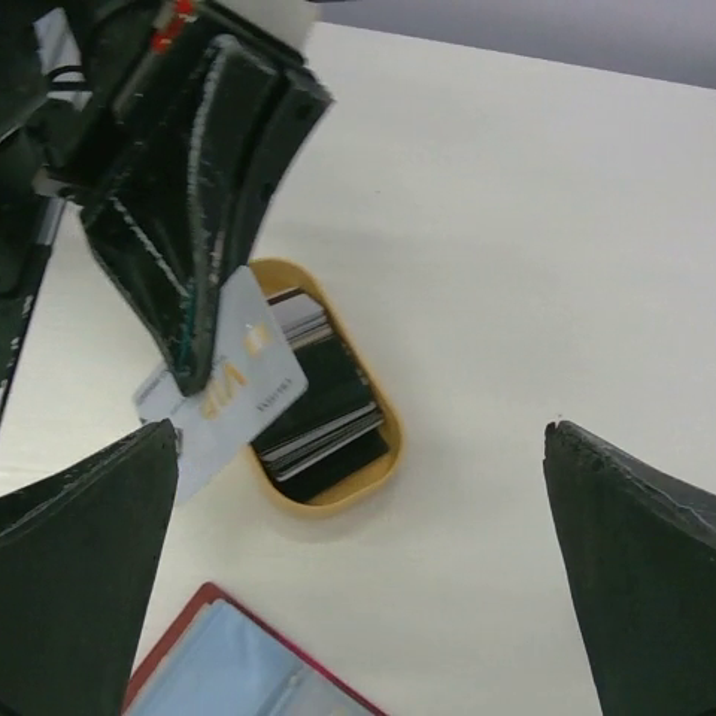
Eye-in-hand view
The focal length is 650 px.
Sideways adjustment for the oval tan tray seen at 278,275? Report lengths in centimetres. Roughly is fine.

Left: 6 centimetres

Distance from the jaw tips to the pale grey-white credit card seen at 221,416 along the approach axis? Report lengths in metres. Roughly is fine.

0.05 metres

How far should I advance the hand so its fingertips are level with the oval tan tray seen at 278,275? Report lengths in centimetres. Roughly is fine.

28 centimetres

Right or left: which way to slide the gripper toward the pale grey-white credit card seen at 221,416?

Left

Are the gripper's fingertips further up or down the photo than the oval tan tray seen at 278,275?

Down

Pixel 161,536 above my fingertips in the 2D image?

No

